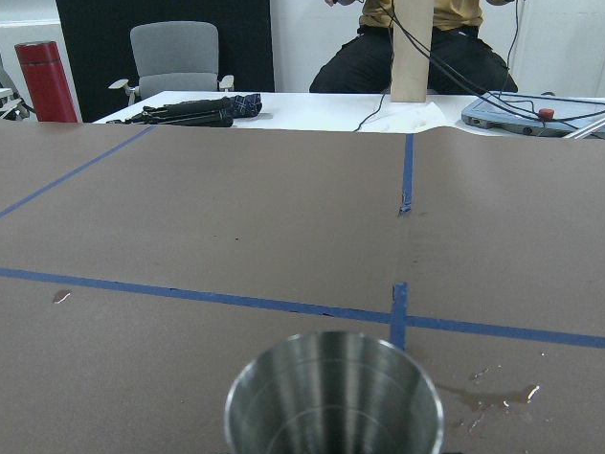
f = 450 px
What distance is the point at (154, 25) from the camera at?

2184mm

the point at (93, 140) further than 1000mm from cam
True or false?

false

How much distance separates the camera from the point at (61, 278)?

352mm

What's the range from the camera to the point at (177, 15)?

2210mm

